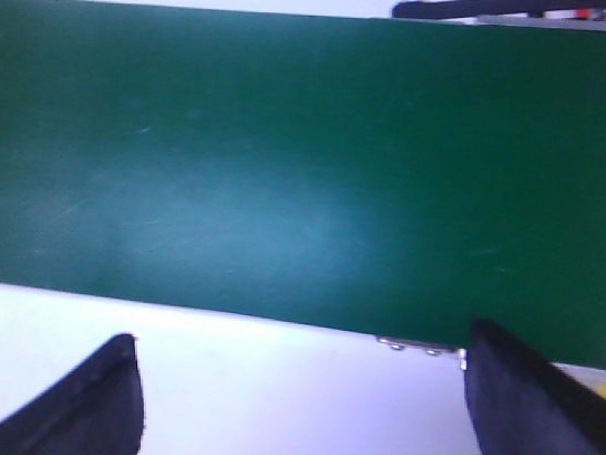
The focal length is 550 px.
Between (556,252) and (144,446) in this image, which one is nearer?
(556,252)

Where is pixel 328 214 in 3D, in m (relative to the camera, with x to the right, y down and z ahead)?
(0.012, -0.006, 0.252)

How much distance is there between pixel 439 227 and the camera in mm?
247

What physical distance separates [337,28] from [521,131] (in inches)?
3.88

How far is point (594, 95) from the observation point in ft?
0.82

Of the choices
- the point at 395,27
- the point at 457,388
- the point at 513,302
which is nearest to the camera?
the point at 513,302

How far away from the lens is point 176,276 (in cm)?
25.4

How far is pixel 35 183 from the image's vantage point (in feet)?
0.88

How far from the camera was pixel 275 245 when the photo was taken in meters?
0.25

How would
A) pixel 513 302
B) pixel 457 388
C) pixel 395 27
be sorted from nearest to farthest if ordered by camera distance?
pixel 513 302
pixel 395 27
pixel 457 388

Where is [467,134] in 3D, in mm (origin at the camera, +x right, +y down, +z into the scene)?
(75, -42, 253)

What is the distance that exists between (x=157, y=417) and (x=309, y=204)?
15.9 cm

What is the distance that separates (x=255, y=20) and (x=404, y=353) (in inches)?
7.65

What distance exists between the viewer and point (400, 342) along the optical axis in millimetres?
242

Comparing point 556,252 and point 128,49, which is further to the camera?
point 128,49

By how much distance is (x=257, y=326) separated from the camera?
31.9 cm

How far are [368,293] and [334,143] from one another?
0.07 meters

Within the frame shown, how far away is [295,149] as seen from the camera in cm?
25.8

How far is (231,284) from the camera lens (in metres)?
0.25

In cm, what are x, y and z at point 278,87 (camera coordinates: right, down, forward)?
(-1.2, -6.7, 26.3)

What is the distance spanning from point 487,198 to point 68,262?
0.641ft

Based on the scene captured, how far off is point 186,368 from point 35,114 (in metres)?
0.16

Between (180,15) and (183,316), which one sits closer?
(180,15)
